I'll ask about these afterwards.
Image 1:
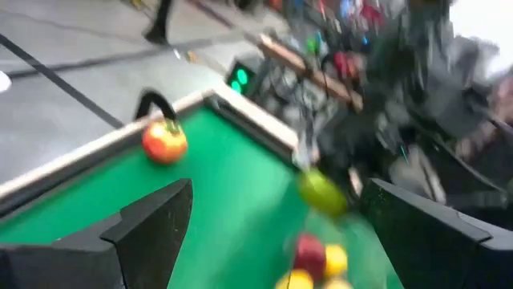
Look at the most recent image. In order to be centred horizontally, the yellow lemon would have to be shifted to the left.
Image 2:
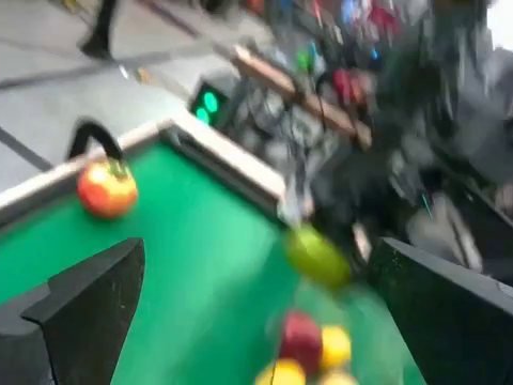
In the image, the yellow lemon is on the right.
